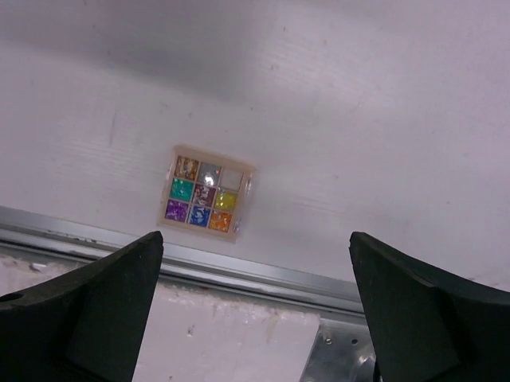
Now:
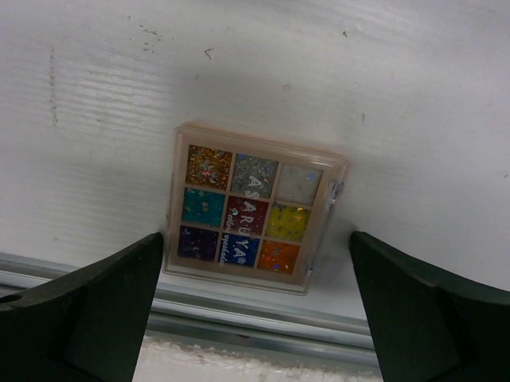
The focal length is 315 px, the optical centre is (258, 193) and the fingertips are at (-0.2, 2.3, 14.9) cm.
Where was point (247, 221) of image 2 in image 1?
[204, 199]
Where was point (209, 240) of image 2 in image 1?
[183, 209]
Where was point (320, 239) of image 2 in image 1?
[242, 210]
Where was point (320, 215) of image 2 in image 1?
[242, 196]
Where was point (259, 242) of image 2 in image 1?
[210, 211]
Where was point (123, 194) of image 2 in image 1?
[139, 180]
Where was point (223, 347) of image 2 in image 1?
[190, 286]
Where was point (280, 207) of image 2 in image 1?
[222, 191]
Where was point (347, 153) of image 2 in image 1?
[255, 164]
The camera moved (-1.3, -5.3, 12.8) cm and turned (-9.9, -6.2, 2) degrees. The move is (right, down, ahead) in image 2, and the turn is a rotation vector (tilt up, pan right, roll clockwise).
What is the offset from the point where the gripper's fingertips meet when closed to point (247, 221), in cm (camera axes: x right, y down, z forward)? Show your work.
Same point in image 1: (204, 199)
Lens distortion: small
Without the rotation = (204, 199) rotated by (9.9, 6.2, -2) degrees = (238, 146)
Shift in y = 146 - 221 = -75 px
Pixels from centre = 146 - 193 = -47 px
Depth = (focal length * move down - pixels from centre * move ahead) / shift = (315 * (-5.3) - (-47) * 12.8) / (-75) = (-1669.5 - (-601.6)) / (-75) = -1067.9 / (-75) = 14.2 cm
Right of the camera = (x - centre x) * depth / focal length = (247 - 258) * 14.2 / 315 = -0.5 cm
Down from the camera = (y - centre y) * depth / focal length = (221 - 193) * 14.2 / 315 = 1.3 cm
From the fingertips = (right, down, depth) - fingertips = (-0.5, 1.3, 14.2) - (-0.2, 2.3, 14.9) = (-0.3, -1.0, -0.7) cm
Between the fingers? maybe
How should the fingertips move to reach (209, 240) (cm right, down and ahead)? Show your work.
Same point in image 1: (183, 209)
Lens distortion: small
Without the rotation = (183, 209) rotated by (9.9, 6.2, -2) degrees = (218, 157)
Shift in y = 157 - 240 = -83 px
Pixels from centre = 157 - 193 = -36 px
Depth = (focal length * move down - pixels from centre * move ahead) / shift = (315 * (-5.3) - (-36) * 12.8) / (-83) = (-1669.5 - (-460.8)) / (-83) = -1208.7 / (-83) = 14.6 cm
Right of the camera = (x - centre x) * depth / focal length = (209 - 258) * 14.6 / 315 = -2.3 cm
Down from the camera = (y - centre y) * depth / focal length = (240 - 193) * 14.6 / 315 = 2.2 cm
From the fingertips = (right, down, depth) - fingertips = (-2.3, 2.2, 14.6) - (-0.2, 2.3, 14.9) = (-2.1, -0.1, -0.3) cm
Between the fingers? maybe
